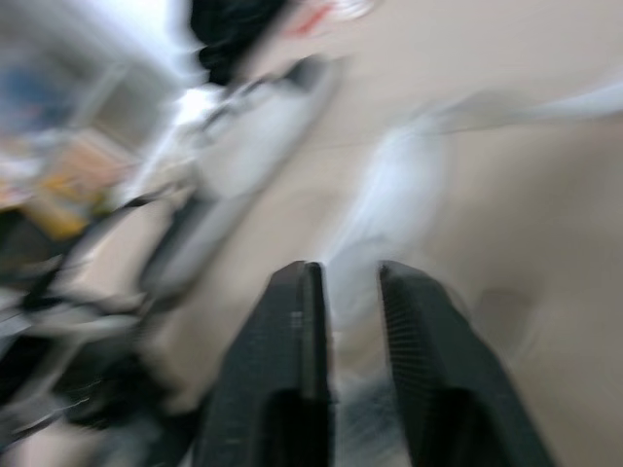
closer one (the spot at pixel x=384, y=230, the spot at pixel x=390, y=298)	the spot at pixel x=390, y=298
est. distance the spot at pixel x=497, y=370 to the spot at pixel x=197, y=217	0.29 metres
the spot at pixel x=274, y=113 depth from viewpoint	0.32 metres
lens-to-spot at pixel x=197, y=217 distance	0.32 metres
